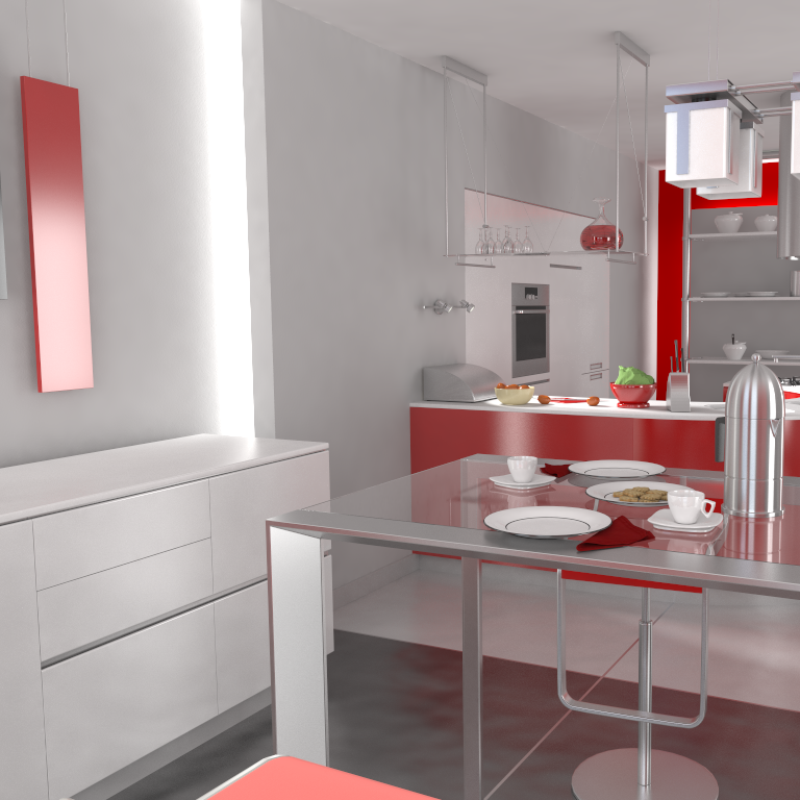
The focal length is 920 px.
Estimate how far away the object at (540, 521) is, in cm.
155.4
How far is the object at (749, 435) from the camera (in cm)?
167.4
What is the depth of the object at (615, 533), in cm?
149.2
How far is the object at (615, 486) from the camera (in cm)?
178.5
